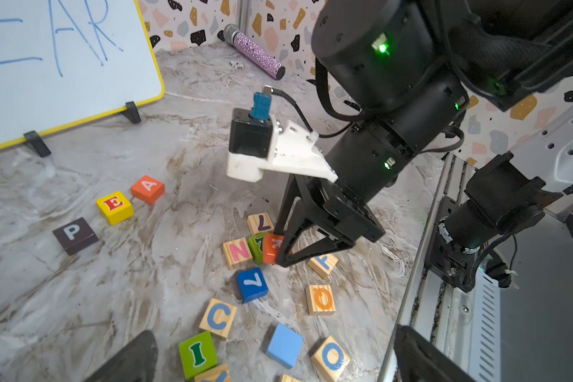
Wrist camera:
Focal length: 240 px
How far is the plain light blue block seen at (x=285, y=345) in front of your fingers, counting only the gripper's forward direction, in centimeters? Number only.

9.5

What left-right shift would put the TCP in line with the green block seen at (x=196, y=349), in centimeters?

7.6 left

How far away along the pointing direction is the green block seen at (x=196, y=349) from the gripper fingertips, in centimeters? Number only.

7.8

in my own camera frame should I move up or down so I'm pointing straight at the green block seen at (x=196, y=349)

down

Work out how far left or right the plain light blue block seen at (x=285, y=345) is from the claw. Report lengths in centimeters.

0.8 right

